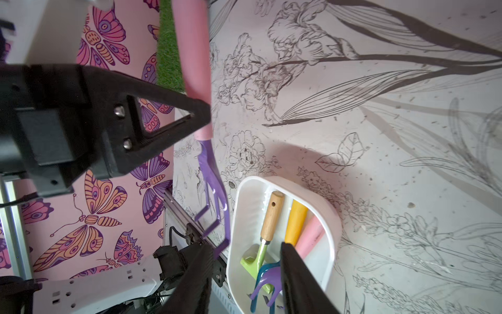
I'm aiming for the pink brush @ (312, 233): left or right from here?
Right
gripper to the wooden handle @ (274, 208): go left or go right?
Right
